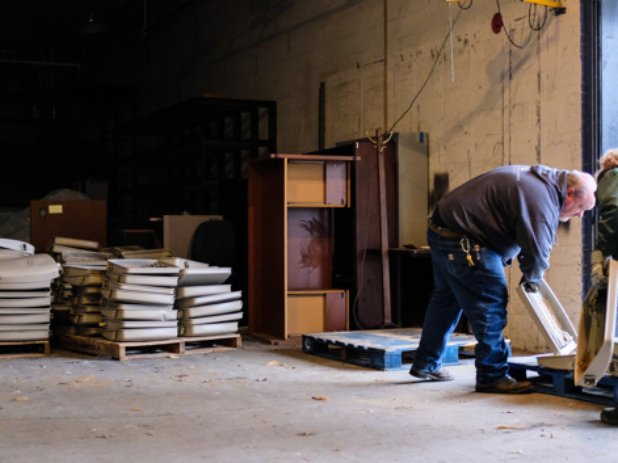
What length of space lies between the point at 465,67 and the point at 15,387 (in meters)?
4.96

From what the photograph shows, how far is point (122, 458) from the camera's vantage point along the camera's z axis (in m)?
4.10

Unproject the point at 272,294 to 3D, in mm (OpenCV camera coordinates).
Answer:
(-354, 607, 8678)

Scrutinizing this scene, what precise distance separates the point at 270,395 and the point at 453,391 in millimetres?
1181

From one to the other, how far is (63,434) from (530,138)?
478cm

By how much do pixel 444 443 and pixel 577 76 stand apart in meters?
3.92

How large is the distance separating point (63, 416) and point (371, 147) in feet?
14.9

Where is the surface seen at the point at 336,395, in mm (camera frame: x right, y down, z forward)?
(175, 1037, 5691)

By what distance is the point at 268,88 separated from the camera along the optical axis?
1263 centimetres

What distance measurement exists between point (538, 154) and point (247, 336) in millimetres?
3354

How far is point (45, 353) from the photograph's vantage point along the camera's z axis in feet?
25.2

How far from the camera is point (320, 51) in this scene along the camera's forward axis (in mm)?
11177

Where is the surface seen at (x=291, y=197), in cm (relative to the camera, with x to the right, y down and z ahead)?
(-16, -32, 841)

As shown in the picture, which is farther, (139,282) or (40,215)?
(40,215)

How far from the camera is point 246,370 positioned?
22.1ft

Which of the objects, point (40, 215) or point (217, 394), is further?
point (40, 215)

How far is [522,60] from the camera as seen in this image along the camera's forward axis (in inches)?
306

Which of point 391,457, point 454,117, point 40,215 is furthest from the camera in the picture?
point 40,215

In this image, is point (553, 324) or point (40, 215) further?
point (40, 215)

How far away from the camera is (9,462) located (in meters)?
4.04

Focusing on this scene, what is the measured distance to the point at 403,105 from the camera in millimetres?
9447

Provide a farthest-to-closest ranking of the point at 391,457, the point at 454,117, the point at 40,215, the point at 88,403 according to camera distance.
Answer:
the point at 40,215
the point at 454,117
the point at 88,403
the point at 391,457

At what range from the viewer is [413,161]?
8941 mm
